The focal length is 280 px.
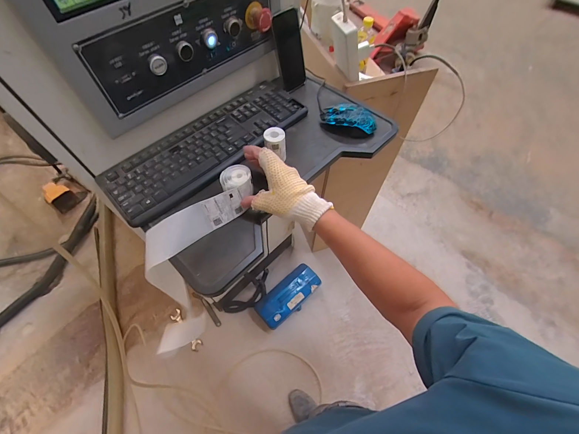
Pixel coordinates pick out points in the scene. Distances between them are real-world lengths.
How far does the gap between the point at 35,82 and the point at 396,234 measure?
1.719 meters

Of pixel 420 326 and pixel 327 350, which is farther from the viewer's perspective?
pixel 327 350

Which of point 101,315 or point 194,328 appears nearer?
point 194,328

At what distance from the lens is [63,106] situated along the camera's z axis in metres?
0.418

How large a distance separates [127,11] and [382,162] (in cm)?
95.5

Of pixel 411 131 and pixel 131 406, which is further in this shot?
pixel 411 131

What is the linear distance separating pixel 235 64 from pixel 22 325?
1.770 metres

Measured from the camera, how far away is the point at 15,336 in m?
1.412

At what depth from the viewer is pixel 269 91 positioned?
24.61 inches

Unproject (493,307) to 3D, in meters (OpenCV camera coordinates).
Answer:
(1.020, 0.450, 1.380)

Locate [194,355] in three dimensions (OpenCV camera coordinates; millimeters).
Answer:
(-467, 679, 1354)

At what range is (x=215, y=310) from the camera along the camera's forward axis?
1.468m

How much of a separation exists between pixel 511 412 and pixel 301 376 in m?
1.279

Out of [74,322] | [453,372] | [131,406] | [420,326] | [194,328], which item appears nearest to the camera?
[453,372]

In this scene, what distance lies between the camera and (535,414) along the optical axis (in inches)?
7.54

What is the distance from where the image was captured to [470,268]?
1.578m

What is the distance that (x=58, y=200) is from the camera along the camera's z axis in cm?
166.9

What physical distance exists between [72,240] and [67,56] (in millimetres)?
1606

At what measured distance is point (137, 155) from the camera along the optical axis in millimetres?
544

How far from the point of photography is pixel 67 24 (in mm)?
350

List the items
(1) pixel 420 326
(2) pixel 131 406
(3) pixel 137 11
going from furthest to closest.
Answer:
1. (2) pixel 131 406
2. (3) pixel 137 11
3. (1) pixel 420 326

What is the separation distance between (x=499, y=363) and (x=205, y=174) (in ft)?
1.617

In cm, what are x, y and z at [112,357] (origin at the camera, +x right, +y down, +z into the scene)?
(-86.7, 68.7, 135.0)
